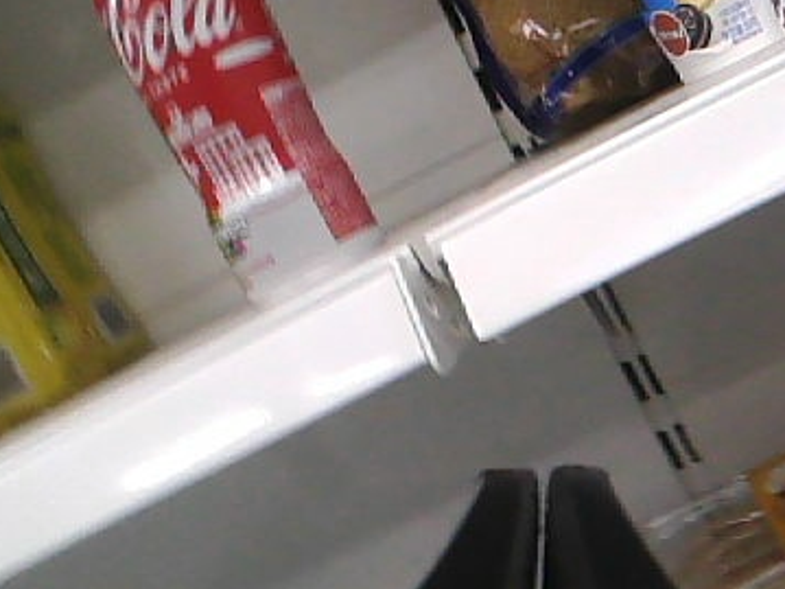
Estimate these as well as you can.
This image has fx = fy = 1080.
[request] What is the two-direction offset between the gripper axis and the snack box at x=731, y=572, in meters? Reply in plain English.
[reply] To line the gripper up with the snack box at x=731, y=572 in its own frame, it should move 0.090 meters to the right and 0.235 meters down.
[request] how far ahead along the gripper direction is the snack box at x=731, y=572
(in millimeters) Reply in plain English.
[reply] The fingertips would come level with the snack box at x=731, y=572 after a forward move of 317 millimeters.
